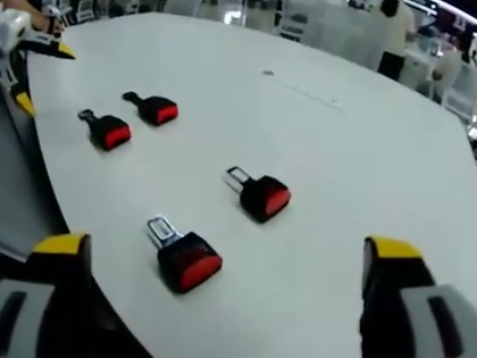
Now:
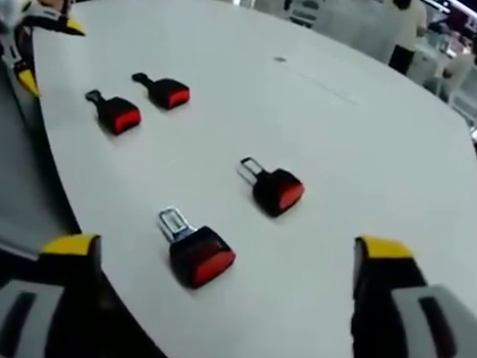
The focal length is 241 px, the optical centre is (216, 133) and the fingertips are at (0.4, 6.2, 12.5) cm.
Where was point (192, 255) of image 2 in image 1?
[179, 260]
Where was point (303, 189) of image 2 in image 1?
[290, 194]
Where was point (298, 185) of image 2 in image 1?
[284, 191]
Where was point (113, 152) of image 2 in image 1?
[104, 167]
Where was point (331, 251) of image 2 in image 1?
[323, 254]
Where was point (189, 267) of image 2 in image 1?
[175, 272]
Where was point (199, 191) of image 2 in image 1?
[186, 200]
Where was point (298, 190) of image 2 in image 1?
[284, 195]
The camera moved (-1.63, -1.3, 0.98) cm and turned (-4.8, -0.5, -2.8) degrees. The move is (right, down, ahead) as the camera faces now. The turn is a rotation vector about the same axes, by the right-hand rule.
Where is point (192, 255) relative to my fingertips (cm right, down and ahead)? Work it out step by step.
Match in image 1: (179, 260)
Lens distortion: significant, but it mostly cancels in the depth
With the camera's turn undone = (179, 260) rotated by (4.8, 0.5, 2.8) degrees = (177, 233)
Parallax in y = 233 - 255 = -22 px
Pixels from centre = 233 - 133 = 100 px
Depth = (focal length * move down - pixels from centre * move ahead) / parallax = (241 * (-1.3) - 100 * 0.98) / (-22) = (-313.3 - 98) / (-22) = -411.3 / (-22) = 18.7 cm
Right of the camera ~ -2.1 cm
Down from the camera ~ 10.5 cm
From the fingertips = (right, down, depth) - fingertips = (-2.1, 10.5, 18.7) - (0.4, 6.2, 12.5) = (-2.5, 4.3, 6.2) cm
If I closed now, would that point be between the fingertips? no
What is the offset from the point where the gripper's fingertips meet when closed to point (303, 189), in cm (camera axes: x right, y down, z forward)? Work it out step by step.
Match in image 1: (290, 194)
Lens distortion: too large to triangulate
Depth by eye ~ 27.7 cm
Right of the camera ~ 10.7 cm
Down from the camera ~ 6.8 cm
From the fingertips = (right, down, depth) - fingertips = (10.7, 6.8, 27.7) - (0.4, 6.2, 12.5) = (10.3, 0.6, 15.2) cm
If I closed now, would that point be between the fingertips? no
